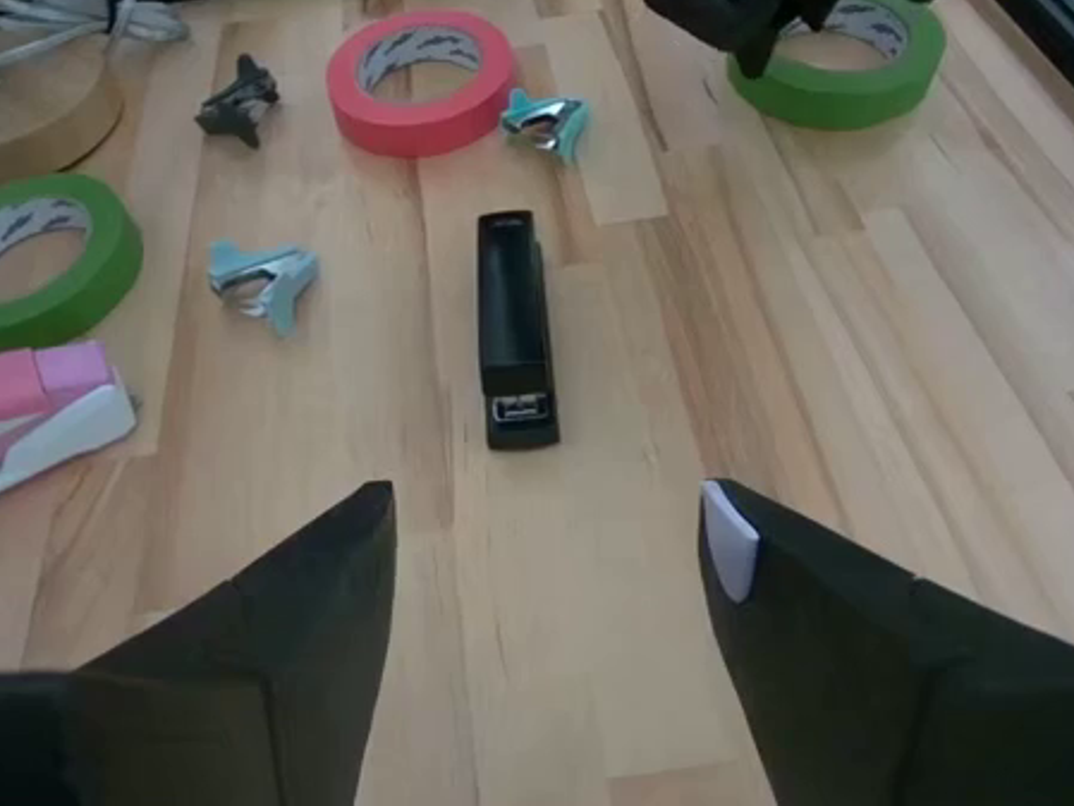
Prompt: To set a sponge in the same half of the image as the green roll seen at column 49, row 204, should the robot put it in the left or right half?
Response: Left.

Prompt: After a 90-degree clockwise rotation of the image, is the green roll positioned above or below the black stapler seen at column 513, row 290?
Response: Above.

